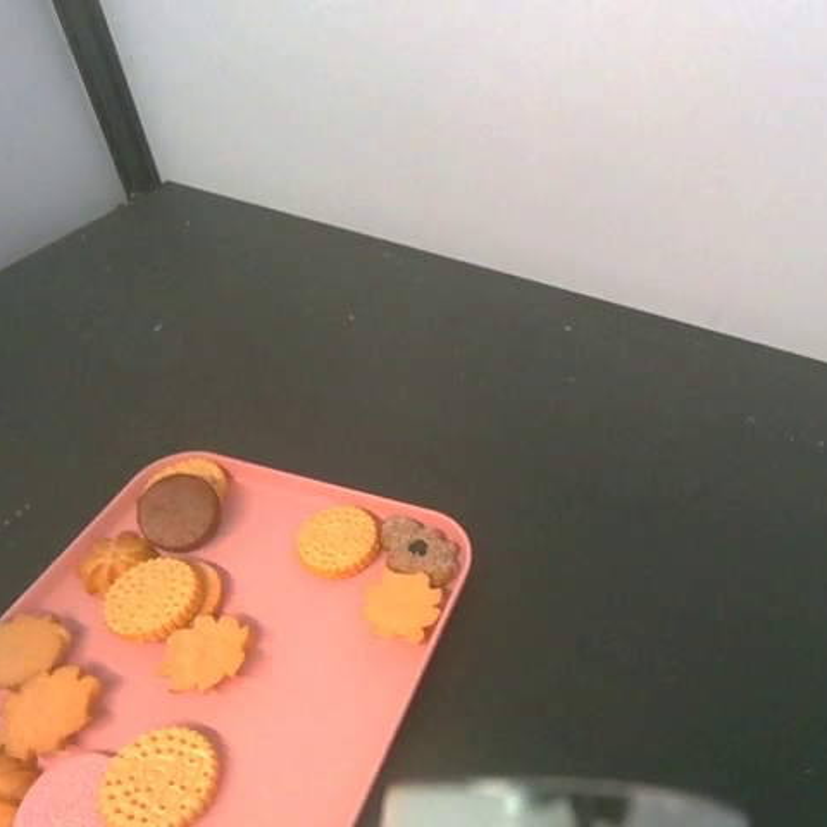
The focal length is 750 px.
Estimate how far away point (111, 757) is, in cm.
33.9
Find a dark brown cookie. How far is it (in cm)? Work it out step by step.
Position in the image: (176, 503)
Edges: (138, 513), (219, 513)
Apparent size = 219 − 138 = 81 px
Physical size ≈ 4.4 cm
Depth = focal length × physical size / apparent size = 750 × 4.4 / 81 = 40.7 cm
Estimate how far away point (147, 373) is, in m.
0.551
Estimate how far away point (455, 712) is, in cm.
36.0
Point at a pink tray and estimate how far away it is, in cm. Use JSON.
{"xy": [298, 719], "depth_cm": 35.4}
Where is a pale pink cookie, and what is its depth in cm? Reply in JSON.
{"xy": [54, 788], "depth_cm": 32.4}
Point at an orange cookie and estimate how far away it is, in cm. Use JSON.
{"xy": [19, 650], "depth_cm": 36.4}
